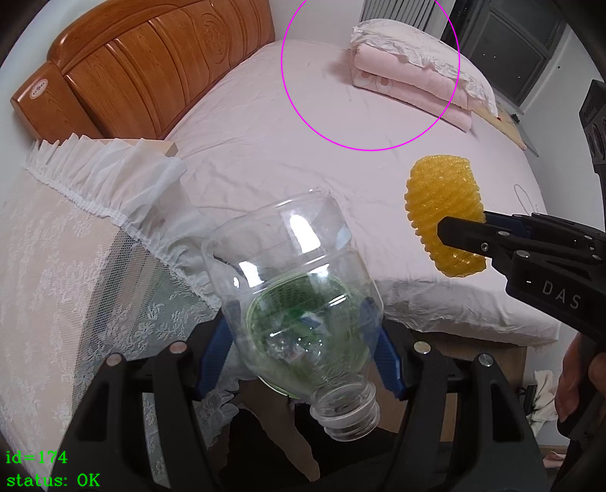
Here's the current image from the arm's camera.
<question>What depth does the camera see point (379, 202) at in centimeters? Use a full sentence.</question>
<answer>The photo places point (379, 202) at a depth of 60.1 centimetres.</answer>
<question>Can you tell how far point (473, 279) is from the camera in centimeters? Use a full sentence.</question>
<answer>The scene depth at point (473, 279) is 52.3 centimetres.</answer>
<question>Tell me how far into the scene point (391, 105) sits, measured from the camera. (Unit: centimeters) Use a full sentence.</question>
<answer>Relative to the camera, point (391, 105) sits at a depth of 83.3 centimetres.</answer>
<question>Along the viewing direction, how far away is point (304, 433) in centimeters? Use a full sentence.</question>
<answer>Point (304, 433) lies at roughly 56.7 centimetres from the camera.</answer>
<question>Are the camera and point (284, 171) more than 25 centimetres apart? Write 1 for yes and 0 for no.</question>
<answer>1</answer>
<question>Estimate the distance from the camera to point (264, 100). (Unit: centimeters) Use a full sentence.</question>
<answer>The scene depth at point (264, 100) is 75.3 centimetres.</answer>
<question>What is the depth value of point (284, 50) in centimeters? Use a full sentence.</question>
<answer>Point (284, 50) is at a depth of 100.3 centimetres.</answer>
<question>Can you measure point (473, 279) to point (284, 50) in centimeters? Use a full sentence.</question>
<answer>Taking depth into account, point (473, 279) and point (284, 50) are 144.9 centimetres apart.</answer>
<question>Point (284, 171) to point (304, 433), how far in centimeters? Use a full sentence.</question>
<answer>distance from point (284, 171) to point (304, 433) is roughly 80.3 centimetres</answer>
